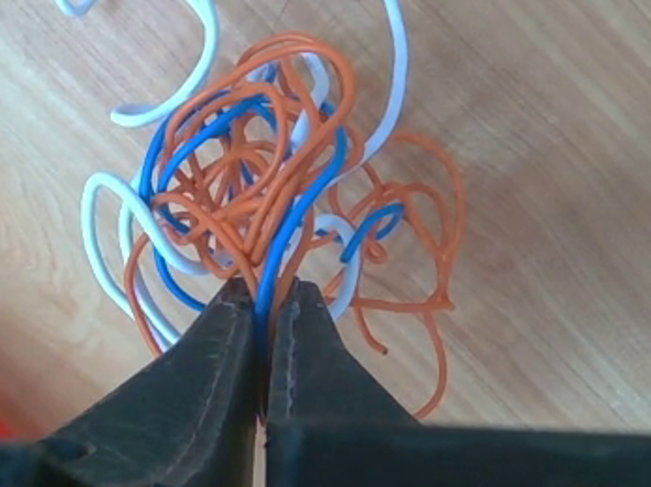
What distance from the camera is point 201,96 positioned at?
16.2 cm

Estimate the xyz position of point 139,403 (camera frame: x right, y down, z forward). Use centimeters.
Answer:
(-2.1, 1.8, 8.9)

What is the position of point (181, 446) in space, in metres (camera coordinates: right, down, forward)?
(-0.014, 0.019, 0.076)

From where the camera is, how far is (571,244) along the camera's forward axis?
20.4 cm

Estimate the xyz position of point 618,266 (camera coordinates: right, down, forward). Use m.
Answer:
(0.073, 0.006, 0.204)

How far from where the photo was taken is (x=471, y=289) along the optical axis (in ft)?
0.701

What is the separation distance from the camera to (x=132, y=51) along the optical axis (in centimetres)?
21.0

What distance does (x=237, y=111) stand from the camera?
6.30 inches

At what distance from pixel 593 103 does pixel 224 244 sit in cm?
10.0

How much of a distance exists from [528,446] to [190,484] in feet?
0.123

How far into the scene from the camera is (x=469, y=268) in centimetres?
21.2

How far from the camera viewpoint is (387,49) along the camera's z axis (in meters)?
0.197

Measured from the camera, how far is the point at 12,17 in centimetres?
21.4

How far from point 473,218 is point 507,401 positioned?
0.174 ft

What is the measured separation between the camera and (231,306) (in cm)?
12.8

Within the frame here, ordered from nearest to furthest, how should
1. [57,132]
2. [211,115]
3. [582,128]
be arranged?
[211,115], [582,128], [57,132]

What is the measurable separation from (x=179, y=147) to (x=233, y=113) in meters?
0.014

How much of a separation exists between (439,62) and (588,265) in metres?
0.063

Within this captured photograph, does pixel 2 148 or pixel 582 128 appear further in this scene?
pixel 2 148

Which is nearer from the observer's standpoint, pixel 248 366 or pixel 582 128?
pixel 248 366

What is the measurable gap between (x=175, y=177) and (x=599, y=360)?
12.2 centimetres

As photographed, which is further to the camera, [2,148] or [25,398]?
[25,398]

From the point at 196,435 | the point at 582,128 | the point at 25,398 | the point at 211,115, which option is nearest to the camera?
the point at 196,435
